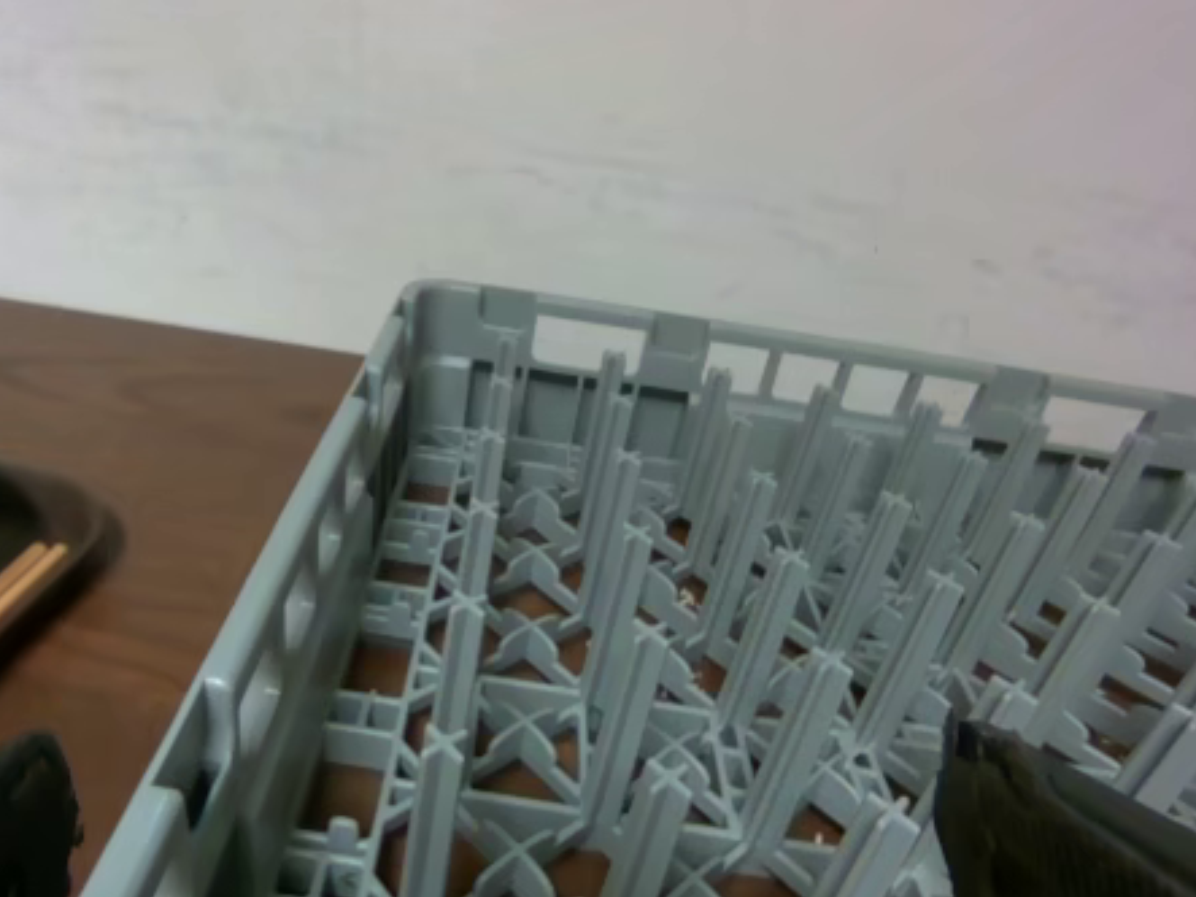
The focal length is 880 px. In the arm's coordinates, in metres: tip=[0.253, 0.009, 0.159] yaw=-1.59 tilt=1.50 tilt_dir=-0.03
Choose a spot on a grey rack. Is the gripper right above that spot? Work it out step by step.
Grey rack: pixel (630, 703)
Where the gripper would land: below the picture
Offset right in the picture ≈ 0.054 m
Offset up in the picture ≈ 0.139 m
Picture right, in the arm's axes = (cos(yaw), sin(yaw)) = (cos(-1.59), sin(-1.59)) = (-0.019, -1.000)
Picture up, in the arm's axes = (-sin(yaw), cos(yaw)) = (1.000, -0.019)
Move = offset right × picture right + offset up × picture up = 0.054 × (-0.019, -1.000) + 0.139 × (1.000, -0.019) = (0.138, -0.057) m
New position = tip + move = (0.253, 0.009) + (0.138, -0.057) = (0.391, -0.048) m
Distance to move = √(0.138² + (-0.057)²) = 0.149 m
Lined up (within 0.02 m)? 0.149 ≥ 0.02, so no
